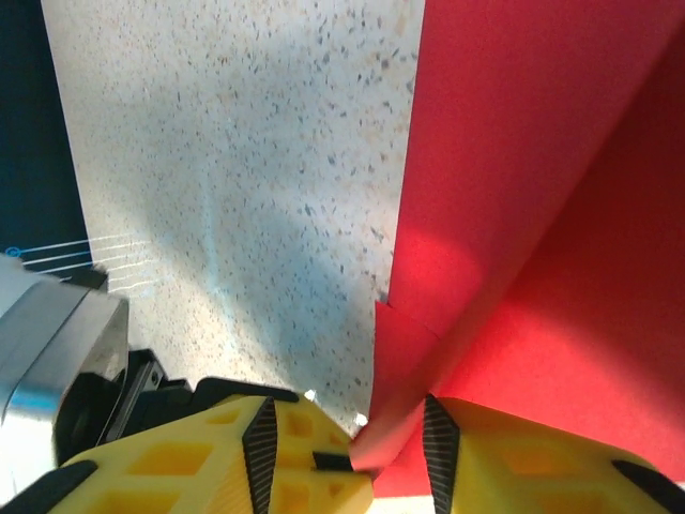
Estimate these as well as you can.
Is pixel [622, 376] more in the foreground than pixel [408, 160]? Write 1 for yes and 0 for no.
1

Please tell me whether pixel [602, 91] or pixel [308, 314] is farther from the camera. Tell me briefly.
For pixel [602, 91] versus pixel [308, 314], the deeper object is pixel [308, 314].

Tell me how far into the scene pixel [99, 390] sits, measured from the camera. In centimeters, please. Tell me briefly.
Along the camera's viewing axis, pixel [99, 390] is 11.0 centimetres out.

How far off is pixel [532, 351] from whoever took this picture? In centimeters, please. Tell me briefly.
Pixel [532, 351] has a depth from the camera of 11.2 centimetres.

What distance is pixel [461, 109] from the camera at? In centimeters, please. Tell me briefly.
The z-distance from the camera to pixel [461, 109] is 11.2 centimetres.

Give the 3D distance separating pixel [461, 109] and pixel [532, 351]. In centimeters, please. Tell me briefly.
Measured in 3D, the distance from pixel [461, 109] to pixel [532, 351] is 6.8 centimetres.

